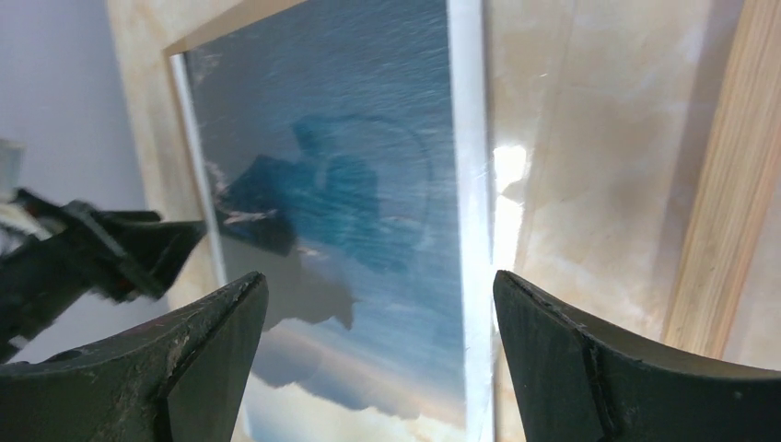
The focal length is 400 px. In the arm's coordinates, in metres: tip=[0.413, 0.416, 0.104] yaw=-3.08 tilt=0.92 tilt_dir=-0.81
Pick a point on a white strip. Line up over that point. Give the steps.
White strip: pixel (472, 200)
Where the gripper would land: (478, 240)
Error right in the picture ≈ -0.003 m
Error up in the picture ≈ 0.021 m
Picture right, in the arm's axes = (cos(yaw), sin(yaw)) = (cos(-3.08), sin(-3.08)) = (-0.998, -0.062)
Picture up, in the arm's axes = (-sin(yaw), cos(yaw)) = (0.062, -0.998)
Move = error right × picture right + error up × picture up = -0.003 × (-0.998, -0.062) + 0.021 × (0.062, -0.998) = (0.004, -0.021) m
New position = tip + move = (0.413, 0.416) + (0.004, -0.021) = (0.417, 0.395) m
Length of the move = √(0.004² + (-0.021)²) = 0.021 m
Lined up before the move (within 0.02 m)? 0.021 ≥ 0.02, so no
